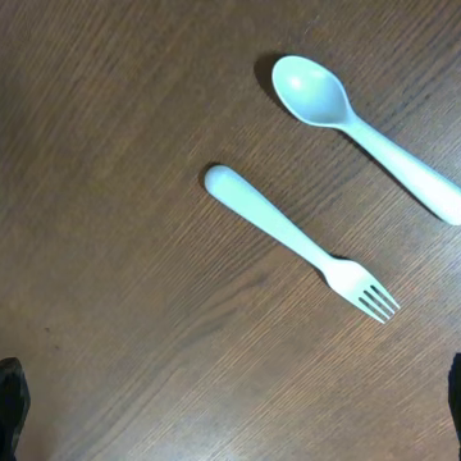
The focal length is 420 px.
Operator: Sideways and up-down adjustment to point the claw at the white spoon at <309, 87> (centimetres)?
Robot: right 5.0, up 4.4
Operator: The white fork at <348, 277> within 10 centimeters of the fingers' ends?
Robot: no
Operator: Approach-axis distance from fingertips to the white spoon at <309, 87>, please. Give it in centimetres.
Robot: 19.9
